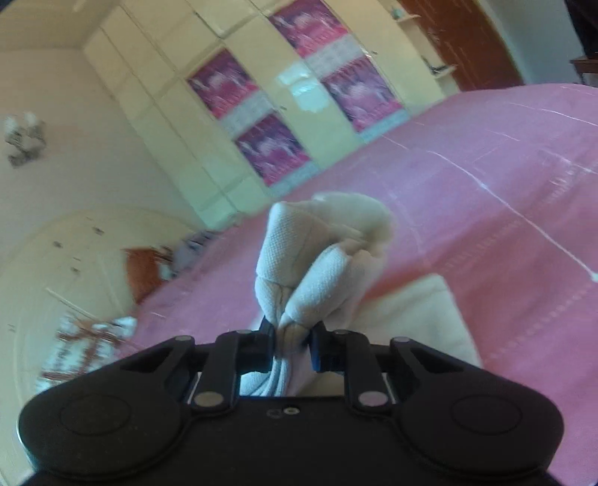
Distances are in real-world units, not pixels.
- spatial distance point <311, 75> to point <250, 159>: 0.76 meters
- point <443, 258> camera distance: 0.32 meters
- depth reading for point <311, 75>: 1.61 meters
